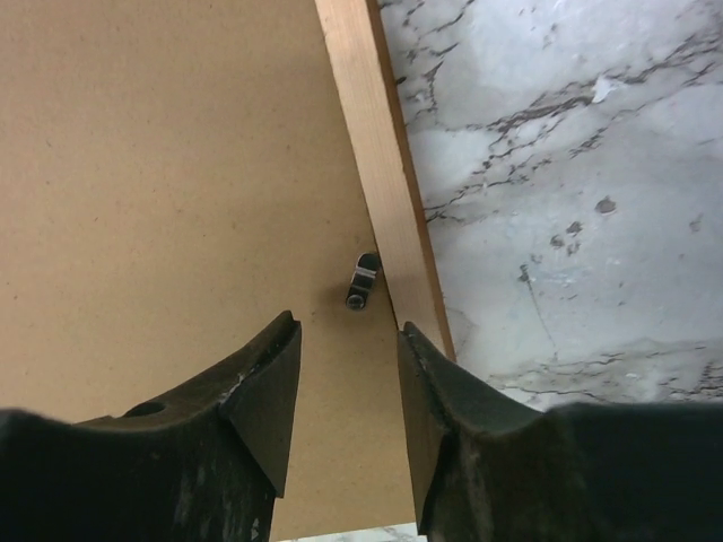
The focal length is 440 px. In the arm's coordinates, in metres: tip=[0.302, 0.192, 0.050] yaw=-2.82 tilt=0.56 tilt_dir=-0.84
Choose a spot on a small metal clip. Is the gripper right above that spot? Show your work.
Small metal clip: pixel (367, 264)
Going straight down, the gripper lands at: (361, 309)
Offset right in the image ≈ 0.003 m
Offset up in the image ≈ 0.017 m
Image right, in the arm's axes = (cos(yaw), sin(yaw)) = (cos(-2.82), sin(-2.82)) = (-0.949, -0.316)
Image up, in the arm's axes = (-sin(yaw), cos(yaw)) = (0.316, -0.949)
Move = offset right × image right + offset up × image up = 0.003 × (-0.949, -0.316) + 0.017 × (0.316, -0.949) = (0.003, -0.017) m
Goal = tip + move = (0.302, 0.192) + (0.003, -0.017) = (0.305, 0.175) m
Distance to move = √(0.003² + (-0.017)²) = 0.017 m
Lined up (within 0.02 m)? 0.017 < 0.02, so yes
